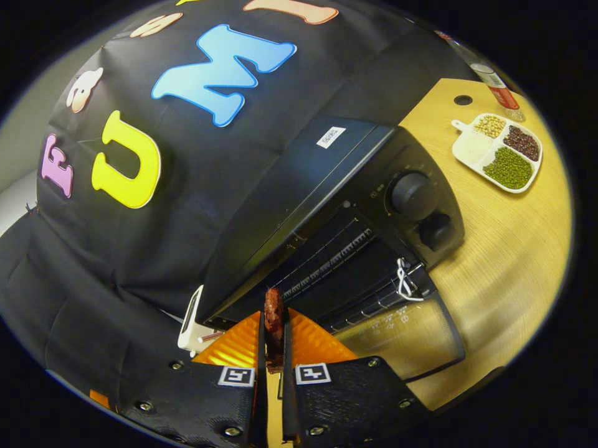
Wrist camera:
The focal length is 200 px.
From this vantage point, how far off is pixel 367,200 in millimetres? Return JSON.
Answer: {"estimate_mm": 133}
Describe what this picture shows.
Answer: A gripper holds a reddish-brown item in front of a black toaster oven on a wooden table, with a white divided dish of beans and grains to the right and colourful letters on a black cloth behind.
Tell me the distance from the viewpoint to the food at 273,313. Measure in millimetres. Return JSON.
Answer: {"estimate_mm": 111}
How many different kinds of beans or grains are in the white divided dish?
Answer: Three
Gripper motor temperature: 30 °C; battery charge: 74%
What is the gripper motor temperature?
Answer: 30 °C
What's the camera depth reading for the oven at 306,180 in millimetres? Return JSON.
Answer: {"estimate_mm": 171}
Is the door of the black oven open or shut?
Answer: Open
